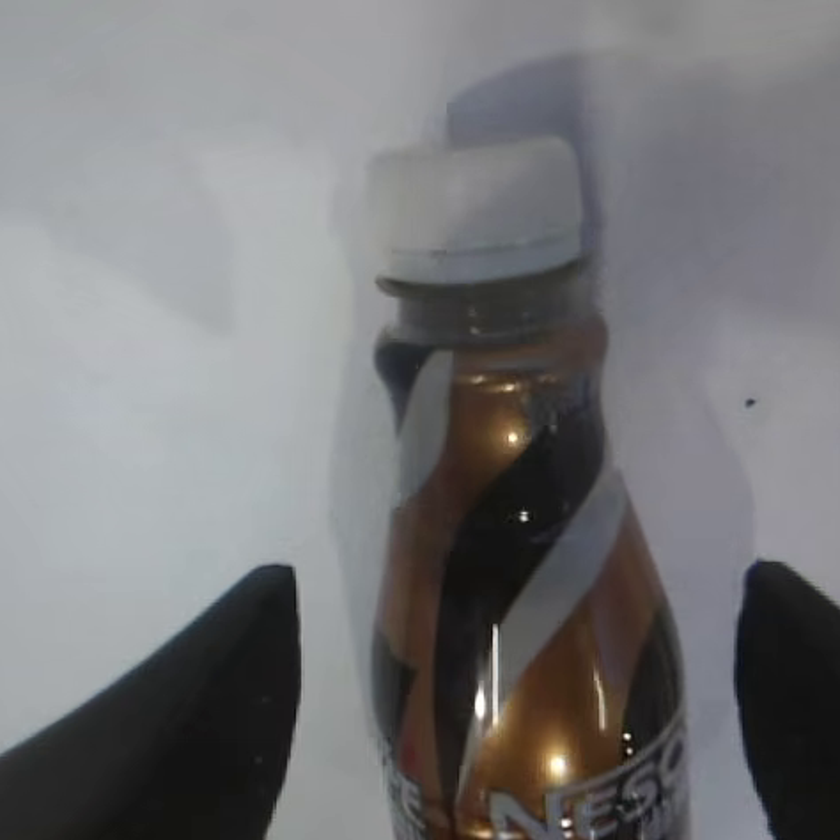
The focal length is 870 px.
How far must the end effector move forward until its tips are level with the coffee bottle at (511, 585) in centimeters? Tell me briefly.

About 1.0 centimetres, forward only.

